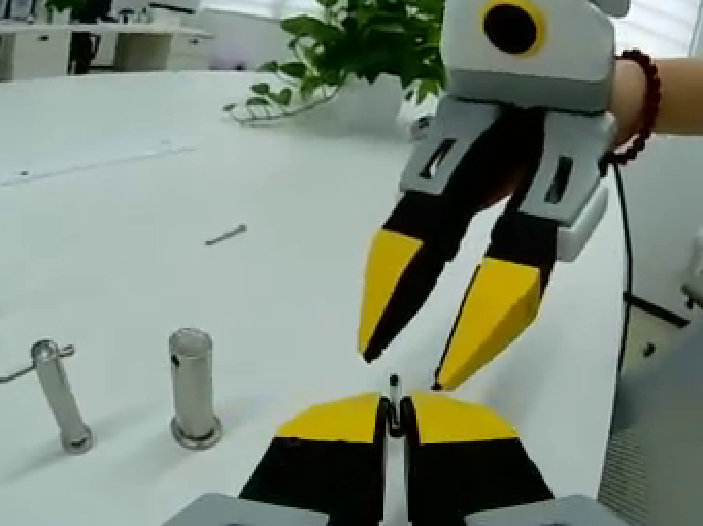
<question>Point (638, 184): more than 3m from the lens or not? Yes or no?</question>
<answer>no</answer>
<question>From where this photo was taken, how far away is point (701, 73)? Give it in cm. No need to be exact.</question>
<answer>19cm</answer>
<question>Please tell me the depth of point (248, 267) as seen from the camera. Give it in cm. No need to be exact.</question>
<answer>35cm</answer>
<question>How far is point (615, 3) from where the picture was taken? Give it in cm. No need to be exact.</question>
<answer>13cm</answer>
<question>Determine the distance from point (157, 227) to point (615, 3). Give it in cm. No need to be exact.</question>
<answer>38cm</answer>
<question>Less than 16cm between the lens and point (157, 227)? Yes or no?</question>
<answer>no</answer>
